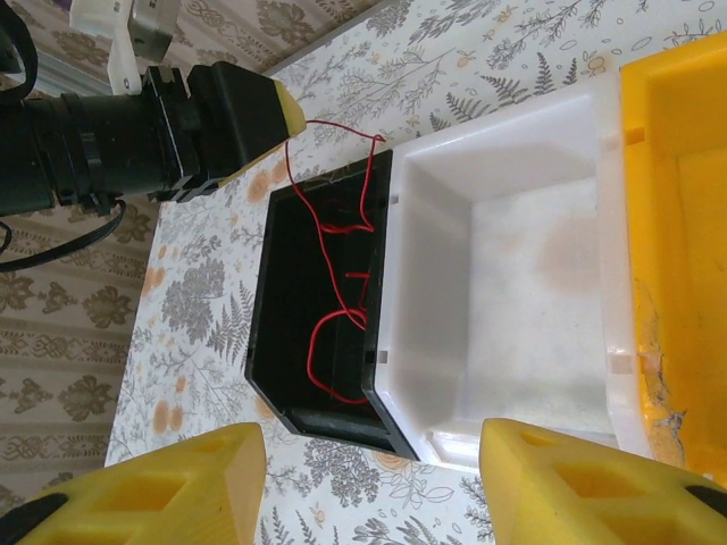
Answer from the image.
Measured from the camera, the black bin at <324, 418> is 29.7 cm away.
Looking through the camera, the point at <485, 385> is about 27.2 cm away.
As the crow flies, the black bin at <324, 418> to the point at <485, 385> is 10.8 cm.
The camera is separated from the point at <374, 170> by 27.0 cm.
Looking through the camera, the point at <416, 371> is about 24.9 cm away.
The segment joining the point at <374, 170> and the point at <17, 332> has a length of 62.5 cm.
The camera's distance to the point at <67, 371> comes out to 66.0 cm.
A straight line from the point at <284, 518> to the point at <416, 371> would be 20.7 cm long.
